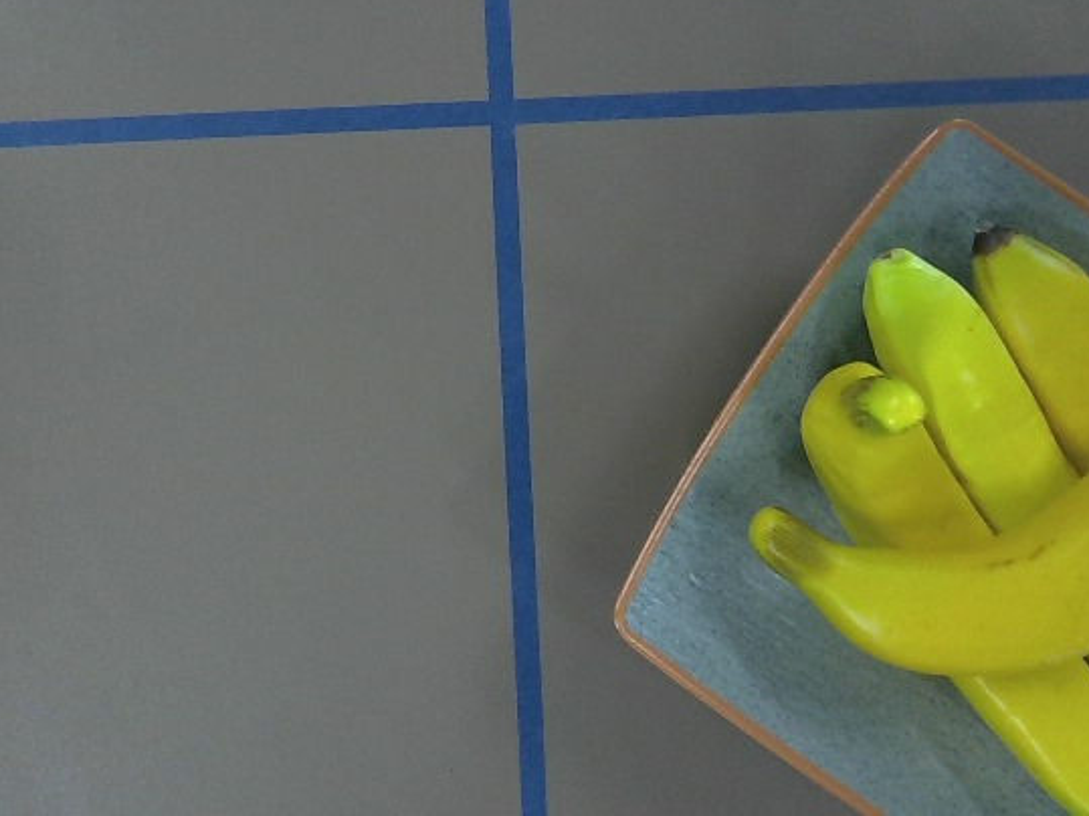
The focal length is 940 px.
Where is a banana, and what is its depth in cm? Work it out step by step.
Position in the image: (934, 340)
Opposite edges: (876, 258), (1043, 501)
Size in pixels = √((1043 − 876)² + (501 − 258)²) = 295 px
Physical size ≈ 10.3 cm
Depth = focal length × physical size ÷ size in pixels = 940 × 10.3 ÷ 295 = 32.8 cm
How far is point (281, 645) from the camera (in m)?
0.374
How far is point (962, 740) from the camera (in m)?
0.323
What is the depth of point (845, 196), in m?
0.374
